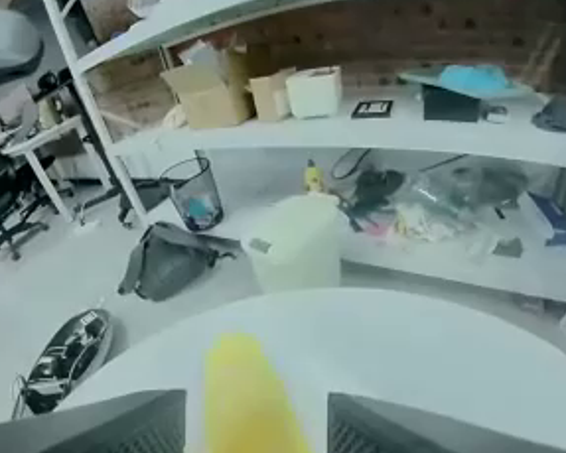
Question: Pick the farther one: the point at 421,284 or the pale bin. It may not be in the frame, in which case answer "None".
Answer: The point at 421,284.

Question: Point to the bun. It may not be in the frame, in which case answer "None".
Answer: None

